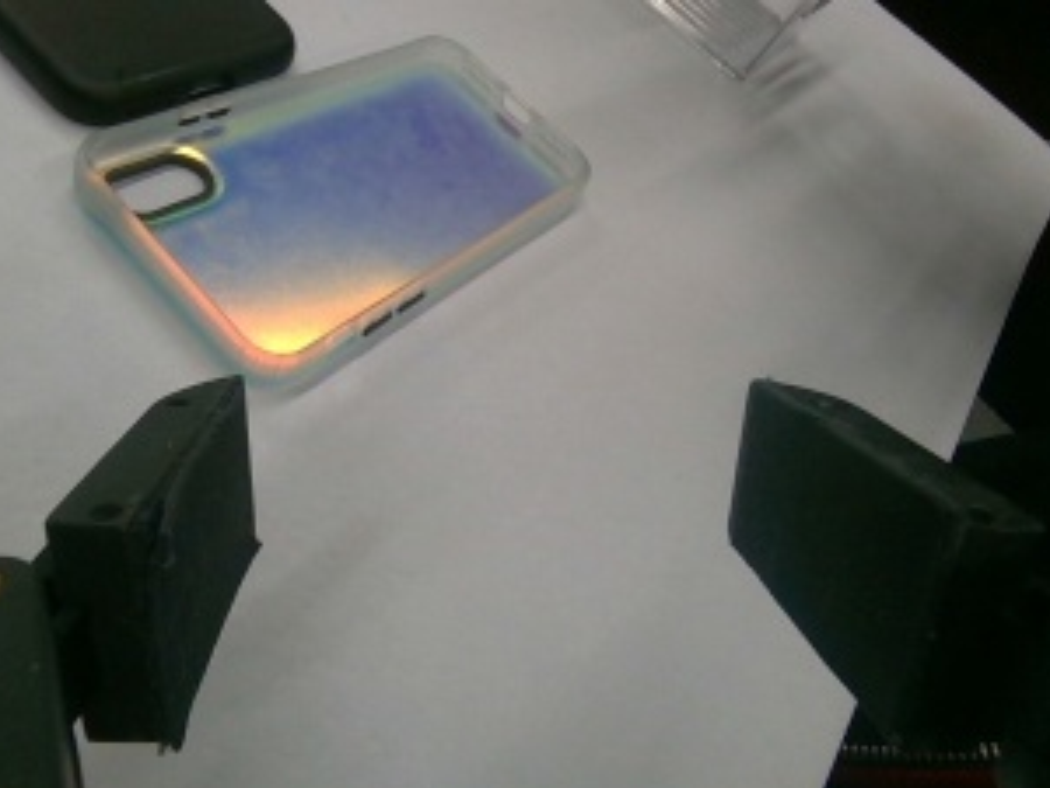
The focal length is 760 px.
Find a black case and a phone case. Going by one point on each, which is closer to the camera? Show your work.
Black case: at (120, 61), depth ≈ 19.3 cm
Phone case: at (383, 169), depth ≈ 22.4 cm
Depths: 19.3 < 22.4
Closer: black case
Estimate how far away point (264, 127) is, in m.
0.21
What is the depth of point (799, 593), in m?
0.09
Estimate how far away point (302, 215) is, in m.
0.20
